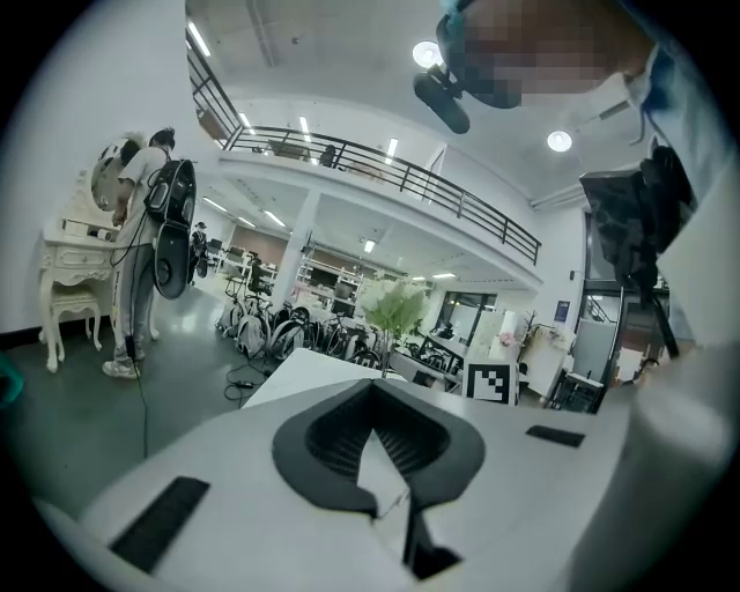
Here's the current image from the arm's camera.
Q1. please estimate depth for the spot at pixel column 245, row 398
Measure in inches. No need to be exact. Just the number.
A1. 40

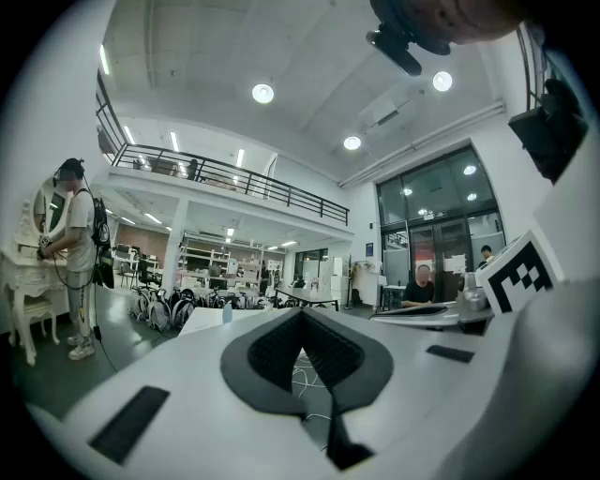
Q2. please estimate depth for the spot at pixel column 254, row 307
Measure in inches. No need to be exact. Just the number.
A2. 92

